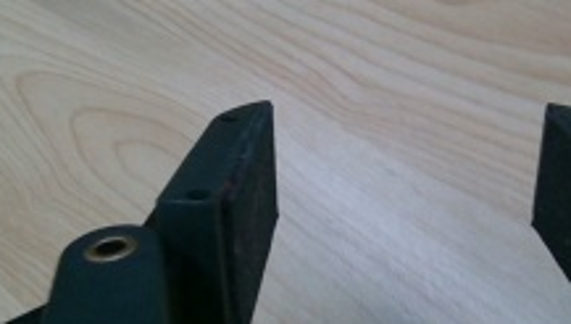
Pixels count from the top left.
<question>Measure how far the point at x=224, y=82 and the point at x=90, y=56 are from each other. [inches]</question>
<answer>The 3D distance between the point at x=224, y=82 and the point at x=90, y=56 comes to 2.0 inches.</answer>
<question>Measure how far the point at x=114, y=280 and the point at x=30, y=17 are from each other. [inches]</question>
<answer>The 3D distance between the point at x=114, y=280 and the point at x=30, y=17 comes to 7.3 inches.</answer>
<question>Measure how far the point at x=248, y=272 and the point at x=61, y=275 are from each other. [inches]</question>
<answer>The 3D distance between the point at x=248, y=272 and the point at x=61, y=275 comes to 1.0 inches.</answer>
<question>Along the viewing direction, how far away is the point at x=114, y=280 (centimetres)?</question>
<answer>The point at x=114, y=280 appears at a camera distance of 6.6 centimetres.</answer>
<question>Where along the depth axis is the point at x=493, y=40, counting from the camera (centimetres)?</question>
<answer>The distance from the camera to the point at x=493, y=40 is 18.8 centimetres.</answer>
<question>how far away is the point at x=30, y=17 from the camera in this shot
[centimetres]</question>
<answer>The point at x=30, y=17 has a depth from the camera of 22.2 centimetres.</answer>
